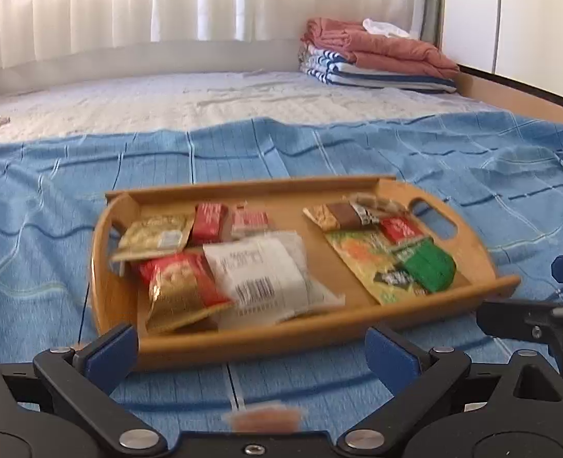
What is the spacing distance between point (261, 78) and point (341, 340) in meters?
1.299

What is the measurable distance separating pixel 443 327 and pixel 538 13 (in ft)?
4.140

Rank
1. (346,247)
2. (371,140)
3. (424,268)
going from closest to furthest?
(424,268)
(346,247)
(371,140)

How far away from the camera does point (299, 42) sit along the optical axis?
1.567 metres

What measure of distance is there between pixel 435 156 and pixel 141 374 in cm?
63.0

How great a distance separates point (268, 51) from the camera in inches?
60.39

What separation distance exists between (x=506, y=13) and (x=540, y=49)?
203 millimetres

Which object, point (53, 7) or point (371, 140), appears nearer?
point (371, 140)

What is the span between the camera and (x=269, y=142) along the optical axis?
60.8 cm

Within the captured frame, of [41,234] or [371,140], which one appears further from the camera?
[371,140]

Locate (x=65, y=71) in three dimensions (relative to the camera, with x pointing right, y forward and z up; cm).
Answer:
(-87.8, 130.9, 65.5)

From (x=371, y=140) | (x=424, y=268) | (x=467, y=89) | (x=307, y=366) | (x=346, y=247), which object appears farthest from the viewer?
(x=467, y=89)

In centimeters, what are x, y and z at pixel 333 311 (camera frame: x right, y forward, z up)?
(3.9, 27.9, -6.1)

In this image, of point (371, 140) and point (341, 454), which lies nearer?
point (341, 454)

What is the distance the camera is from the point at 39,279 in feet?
0.938

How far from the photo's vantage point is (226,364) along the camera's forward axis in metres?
0.248

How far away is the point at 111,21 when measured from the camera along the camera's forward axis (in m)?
1.268

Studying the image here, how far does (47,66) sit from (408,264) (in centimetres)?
158.7

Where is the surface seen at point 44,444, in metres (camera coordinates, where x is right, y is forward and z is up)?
(-0.040, 0.049, -0.037)

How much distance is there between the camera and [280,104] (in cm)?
100.1

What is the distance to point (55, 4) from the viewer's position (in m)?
1.151

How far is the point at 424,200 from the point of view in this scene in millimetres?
434

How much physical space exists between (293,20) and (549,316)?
1.666 meters
